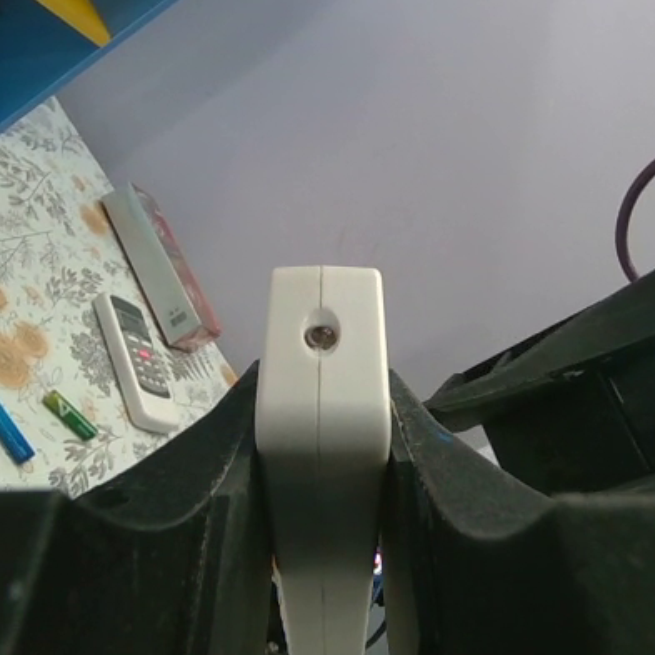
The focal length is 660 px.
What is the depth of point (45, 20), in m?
0.571
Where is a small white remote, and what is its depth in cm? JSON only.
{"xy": [152, 409], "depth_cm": 53.8}
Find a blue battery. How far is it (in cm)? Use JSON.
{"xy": [19, 450], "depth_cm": 38.6}
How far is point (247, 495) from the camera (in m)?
0.088
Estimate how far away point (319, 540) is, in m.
0.110
